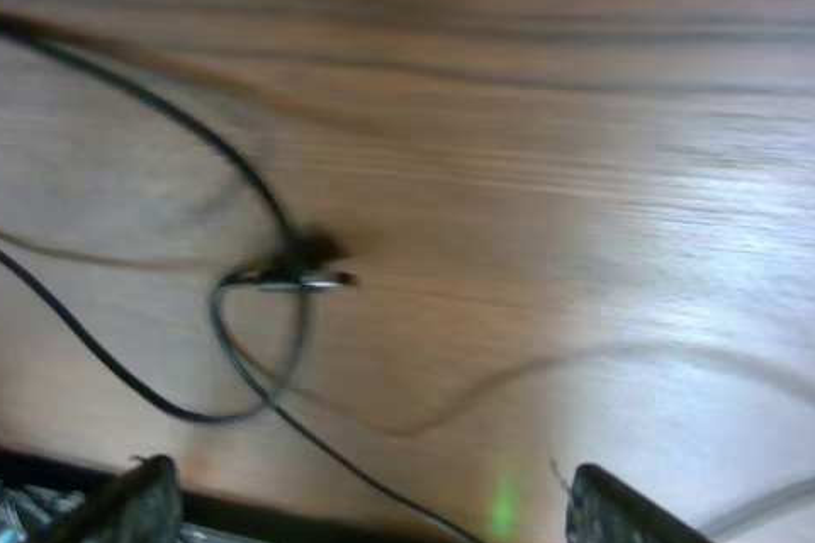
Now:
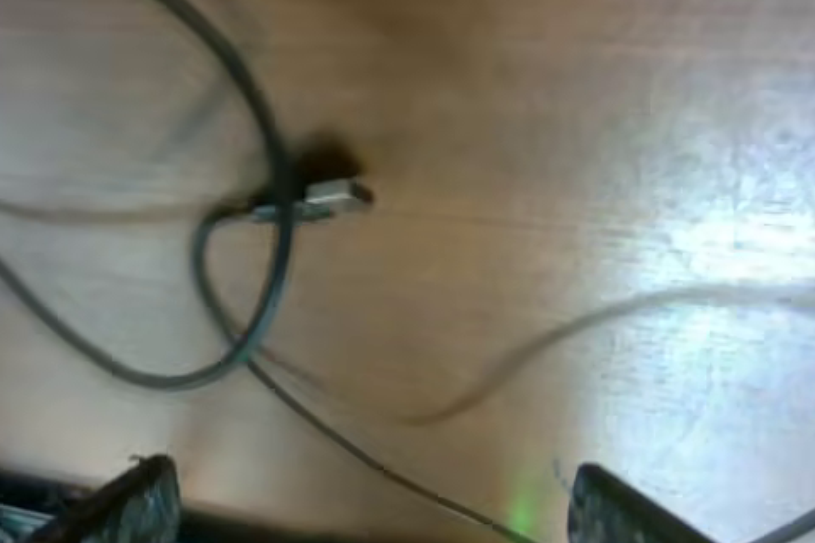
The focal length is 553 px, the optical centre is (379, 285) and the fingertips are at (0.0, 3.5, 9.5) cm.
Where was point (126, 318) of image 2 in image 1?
[153, 346]
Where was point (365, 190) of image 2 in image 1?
[350, 275]
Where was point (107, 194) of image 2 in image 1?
[138, 252]
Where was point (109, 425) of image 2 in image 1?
[134, 426]
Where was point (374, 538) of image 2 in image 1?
[376, 524]
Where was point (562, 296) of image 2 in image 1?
[510, 350]
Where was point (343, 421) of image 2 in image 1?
[337, 432]
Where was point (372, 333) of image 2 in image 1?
[358, 369]
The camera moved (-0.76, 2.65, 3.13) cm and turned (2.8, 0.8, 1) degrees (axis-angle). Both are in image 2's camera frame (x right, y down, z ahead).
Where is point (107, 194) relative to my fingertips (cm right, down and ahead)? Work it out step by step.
In image 1: (138, 252)
Lens distortion: small
Corrected for the turn = (138, 252) rotated by (-2.8, -0.8, -1) degrees = (129, 283)
Parallax in y = 283 - 194 = 89 px
Pixels from centre = 283 - 285 = -2 px
Depth = (focal length · move down - pixels from centre · move ahead) / parallax = (553 · 2.65 - (-2) · 3.13) / 89 = (1465.45 - (-6.26)) / 89 = 1471.71 / 89 = 16.5 cm
Right of the camera = (x - centre x) · depth / focal length = (107 - 379) · 16.5 / 553 = -8.1 cm
Down from the camera = (y - centre y) · depth / focal length = (194 - 285) · 16.5 / 553 = -2.7 cm
From the fingertips = (right, down, depth) - fingertips = (-8.1, -2.7, 16.5) - (0.0, 3.5, 9.5) = (-8.1, -6.2, 7.0) cm
Between the fingers? no
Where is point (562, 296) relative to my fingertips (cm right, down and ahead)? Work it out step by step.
In image 1: (510, 350)
Lens distortion: small
Corrected for the turn = (510, 350) rotated by (-2.8, -0.8, -1) degrees = (504, 375)
Parallax in y = 375 - 296 = 79 px
Pixels from centre = 375 - 285 = 90 px
Depth = (focal length · move down - pixels from centre · move ahead) / parallax = (553 · 2.65 - 90 · 3.13) / 79 = (1465.45 - 281.7) / 79 = 1183.75 / 79 = 15.0 cm
Right of the camera = (x - centre x) · depth / focal length = (562 - 379) · 15.0 / 553 = 5.0 cm
Down from the camera = (y - centre y) · depth / focal length = (296 - 285) · 15.0 / 553 = 0.3 cm
From the fingertips = (right, down, depth) - fingertips = (5.0, 0.3, 15.0) - (0.0, 3.5, 9.5) = (5.0, -3.2, 5.5) cm
Between the fingers? no
